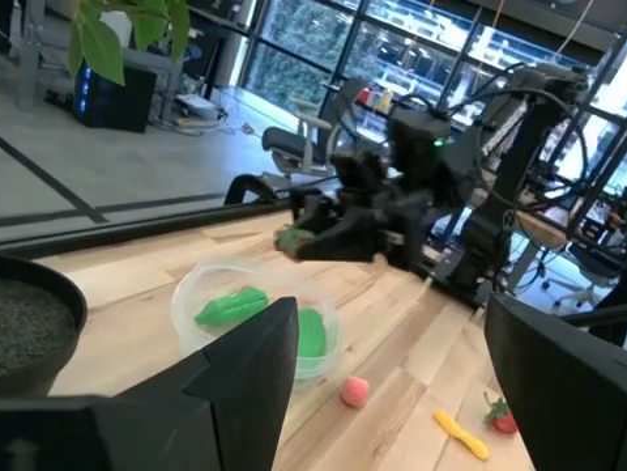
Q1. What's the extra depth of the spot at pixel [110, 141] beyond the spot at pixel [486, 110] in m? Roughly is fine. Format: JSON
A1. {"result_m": 2.76}

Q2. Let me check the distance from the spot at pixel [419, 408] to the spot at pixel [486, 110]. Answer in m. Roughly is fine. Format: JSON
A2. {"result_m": 0.39}

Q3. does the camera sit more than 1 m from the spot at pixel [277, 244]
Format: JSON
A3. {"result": false}

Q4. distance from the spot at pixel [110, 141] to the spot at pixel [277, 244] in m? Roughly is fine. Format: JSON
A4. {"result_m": 3.33}

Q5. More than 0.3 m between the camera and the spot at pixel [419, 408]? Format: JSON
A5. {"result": true}

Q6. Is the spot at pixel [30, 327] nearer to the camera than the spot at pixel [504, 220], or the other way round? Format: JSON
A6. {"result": "spot at pixel [30, 327]"}

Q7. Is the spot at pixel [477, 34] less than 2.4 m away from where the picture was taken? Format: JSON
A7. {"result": false}

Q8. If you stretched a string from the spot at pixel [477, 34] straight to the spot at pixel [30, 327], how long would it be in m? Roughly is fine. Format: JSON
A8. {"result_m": 4.69}

